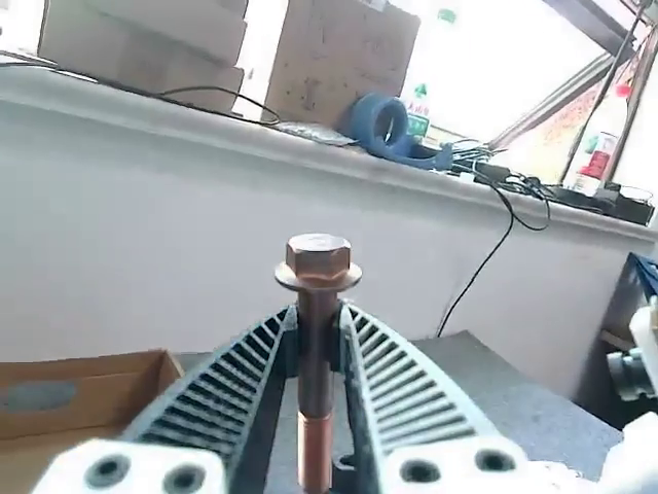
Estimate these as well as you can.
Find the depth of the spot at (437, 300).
0.709 m
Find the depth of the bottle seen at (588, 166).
0.990 m
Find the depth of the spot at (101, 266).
0.438 m
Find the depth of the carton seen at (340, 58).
0.525 m
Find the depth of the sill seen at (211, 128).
0.422 m
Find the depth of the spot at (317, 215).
0.542 m
